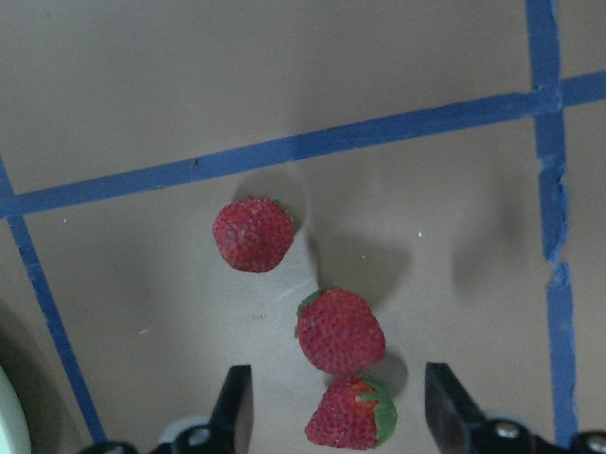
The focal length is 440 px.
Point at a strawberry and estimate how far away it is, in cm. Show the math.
Pixel: (253, 231)
Edge pixels: (218, 247), (292, 222)
Size in pixels = sqrt((292 - 218)**2 + (247 - 222)**2) = 78 px
Actual size ~ 3.0 cm
Depth = focal length * actual size / size in pixels = 440 * 3.0 / 78 = 16.9 cm
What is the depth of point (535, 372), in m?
0.184
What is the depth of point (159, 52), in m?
0.176
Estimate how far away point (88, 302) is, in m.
0.217
